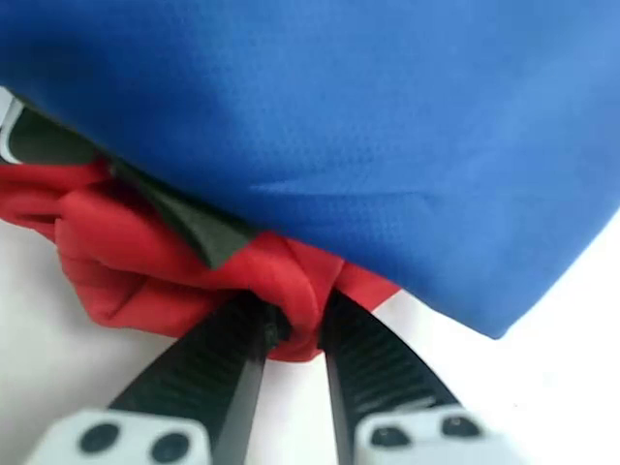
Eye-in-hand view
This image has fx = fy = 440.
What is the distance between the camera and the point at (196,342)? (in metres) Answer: 0.10 meters.
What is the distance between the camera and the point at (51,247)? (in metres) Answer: 0.13 meters.
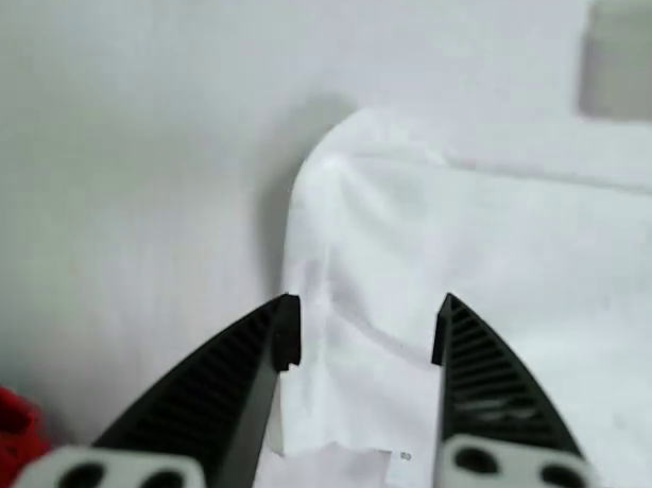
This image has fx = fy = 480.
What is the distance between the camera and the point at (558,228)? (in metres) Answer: 0.21 meters.
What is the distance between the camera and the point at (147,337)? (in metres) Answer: 0.22 meters.
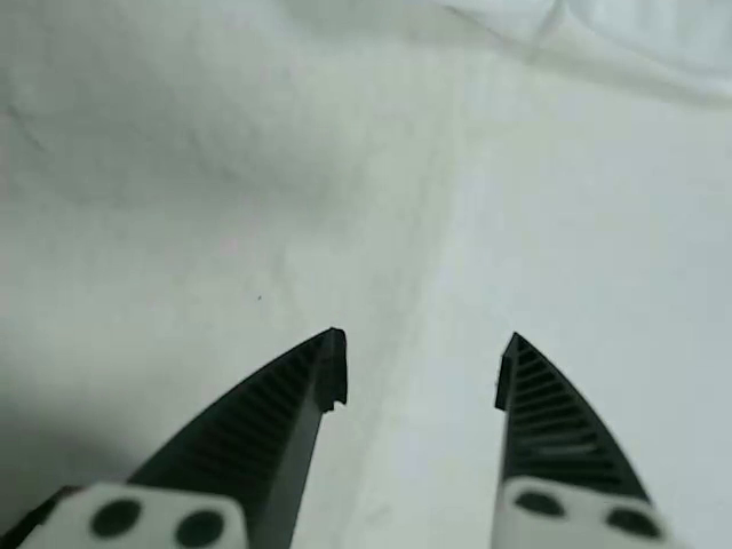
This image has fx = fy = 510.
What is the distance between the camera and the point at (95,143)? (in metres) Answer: 0.16 meters.
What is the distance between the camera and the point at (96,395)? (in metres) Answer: 0.18 meters.
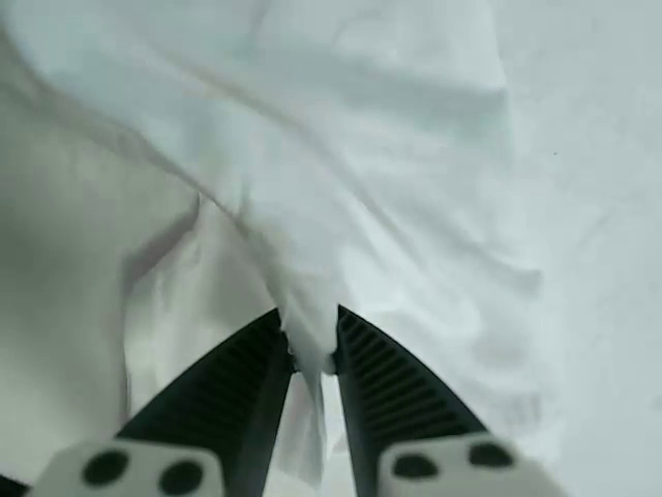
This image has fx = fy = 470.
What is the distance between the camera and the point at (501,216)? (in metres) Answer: 0.19 meters.
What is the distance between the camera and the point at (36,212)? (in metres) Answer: 0.19 meters.
